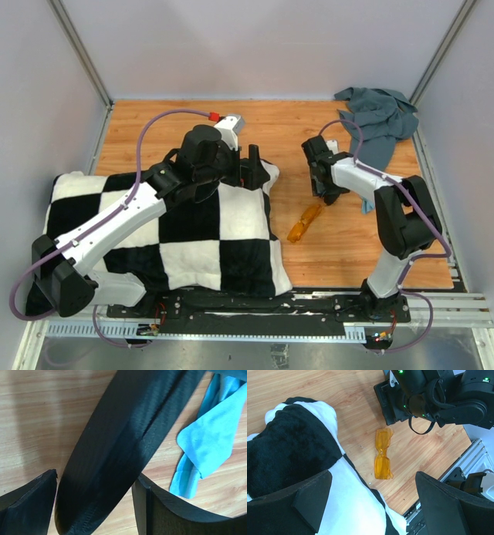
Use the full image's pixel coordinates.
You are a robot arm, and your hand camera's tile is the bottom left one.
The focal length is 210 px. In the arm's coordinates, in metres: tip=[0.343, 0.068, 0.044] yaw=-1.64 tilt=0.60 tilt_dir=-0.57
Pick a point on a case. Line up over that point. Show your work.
Case: pixel (125, 431)
Going straight down, the gripper lands at: (85, 462)
Gap right in the picture ≈ 0.003 m
Gap up in the picture ≈ 0.044 m
Picture right, in the arm's axes = (cos(yaw), sin(yaw)) = (cos(-1.64), sin(-1.64)) = (-0.069, -0.998)
Picture up, in the arm's axes = (-sin(yaw), cos(yaw)) = (0.998, -0.069)
Move = gap right · picture right + gap up · picture up = 0.003 · (-0.069, -0.998) + 0.044 · (0.998, -0.069) = (0.044, -0.006) m
Goal = tip + move = (0.343, 0.068) + (0.044, -0.006) = (0.387, 0.062) m
Length of the move = √(0.044² + (-0.006)²) = 0.044 m
Lined up before the move (within 0.02 m)? 0.044 ≥ 0.02, so no
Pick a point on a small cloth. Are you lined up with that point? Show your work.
Small cloth: pixel (207, 438)
Going straight down, the gripper lands at: (85, 462)
Gap right in the picture ≈ 0.112 m
Gap up in the picture ≈ 0.015 m
Picture right, in the arm's axes = (cos(yaw), sin(yaw)) = (cos(-1.64), sin(-1.64)) = (-0.069, -0.998)
Picture up, in the arm's axes = (-sin(yaw), cos(yaw)) = (0.998, -0.069)
Move = gap right · picture right + gap up · picture up = 0.112 · (-0.069, -0.998) + 0.015 · (0.998, -0.069) = (0.007, -0.113) m
Goal = tip + move = (0.343, 0.068) + (0.007, -0.113) = (0.350, -0.045) m
Length of the move = √(0.007² + (-0.113)²) = 0.113 m
Lined up (within 0.02 m)? 0.113 ≥ 0.02, so no
